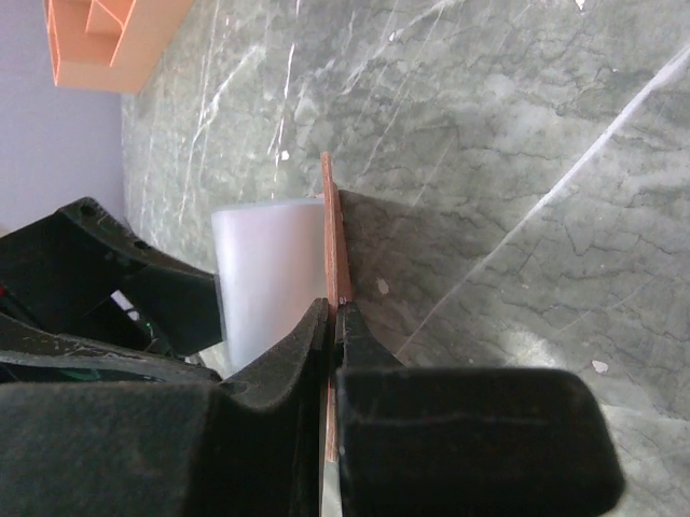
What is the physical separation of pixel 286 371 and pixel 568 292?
0.310 ft

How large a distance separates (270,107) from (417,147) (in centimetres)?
13.4

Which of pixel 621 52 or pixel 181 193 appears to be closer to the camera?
pixel 621 52

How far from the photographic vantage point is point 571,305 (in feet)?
0.43

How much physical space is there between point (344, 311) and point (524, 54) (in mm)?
101

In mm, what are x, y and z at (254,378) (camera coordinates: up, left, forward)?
(-23, 18, 79)

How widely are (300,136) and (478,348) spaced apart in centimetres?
15.5

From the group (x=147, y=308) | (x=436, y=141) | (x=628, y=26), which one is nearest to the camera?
(x=628, y=26)

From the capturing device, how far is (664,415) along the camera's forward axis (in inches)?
4.50

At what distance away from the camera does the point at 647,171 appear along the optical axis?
112 mm

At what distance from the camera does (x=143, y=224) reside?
1.973 ft

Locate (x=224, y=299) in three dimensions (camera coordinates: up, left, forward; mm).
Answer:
(-21, 62, 204)

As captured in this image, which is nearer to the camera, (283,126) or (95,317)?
(95,317)

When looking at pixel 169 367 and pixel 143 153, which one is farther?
pixel 143 153

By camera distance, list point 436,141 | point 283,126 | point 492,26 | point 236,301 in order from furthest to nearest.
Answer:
point 283,126, point 236,301, point 436,141, point 492,26

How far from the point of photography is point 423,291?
0.18m

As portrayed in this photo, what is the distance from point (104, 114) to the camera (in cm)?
65.6

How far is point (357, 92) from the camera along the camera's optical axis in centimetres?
20.1

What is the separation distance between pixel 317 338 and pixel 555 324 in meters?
0.08

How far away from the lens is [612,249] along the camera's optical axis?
12.0 centimetres

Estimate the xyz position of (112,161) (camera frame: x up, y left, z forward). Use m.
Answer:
(0.156, 0.397, 0.694)

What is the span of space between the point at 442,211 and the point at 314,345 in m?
0.09

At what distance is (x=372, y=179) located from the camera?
19.9 centimetres
